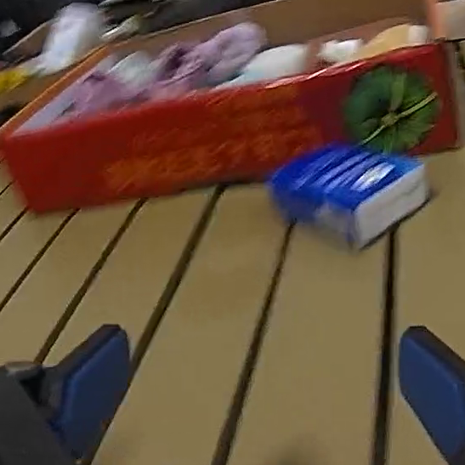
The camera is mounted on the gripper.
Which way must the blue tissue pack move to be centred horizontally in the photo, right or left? Left
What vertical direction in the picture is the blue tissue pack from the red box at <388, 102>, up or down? Down
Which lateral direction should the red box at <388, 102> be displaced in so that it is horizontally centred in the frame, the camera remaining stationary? Left
